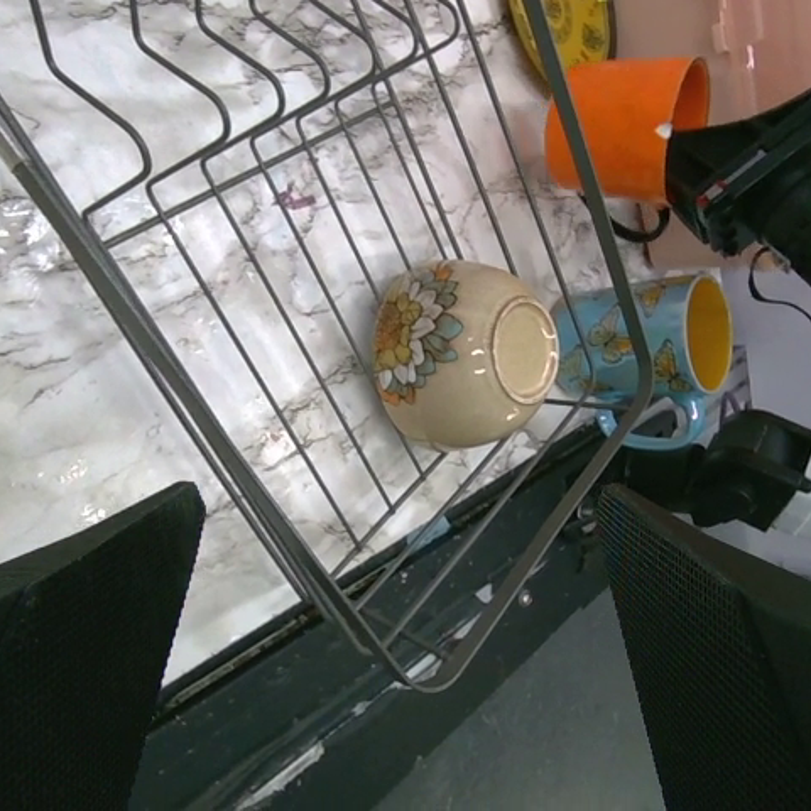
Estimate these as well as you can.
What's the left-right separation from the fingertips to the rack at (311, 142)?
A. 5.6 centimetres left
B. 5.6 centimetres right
A. 5.6 centimetres left
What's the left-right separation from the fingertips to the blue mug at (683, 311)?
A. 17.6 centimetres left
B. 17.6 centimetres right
B. 17.6 centimetres right
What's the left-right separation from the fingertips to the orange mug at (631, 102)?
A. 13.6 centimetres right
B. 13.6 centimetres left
A. 13.6 centimetres right
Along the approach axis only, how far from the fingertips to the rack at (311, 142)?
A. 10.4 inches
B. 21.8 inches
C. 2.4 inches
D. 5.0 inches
A. 10.4 inches
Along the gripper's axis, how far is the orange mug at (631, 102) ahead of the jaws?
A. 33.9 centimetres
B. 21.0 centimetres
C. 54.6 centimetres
A. 33.9 centimetres
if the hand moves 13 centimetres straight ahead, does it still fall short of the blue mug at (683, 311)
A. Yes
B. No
A. Yes
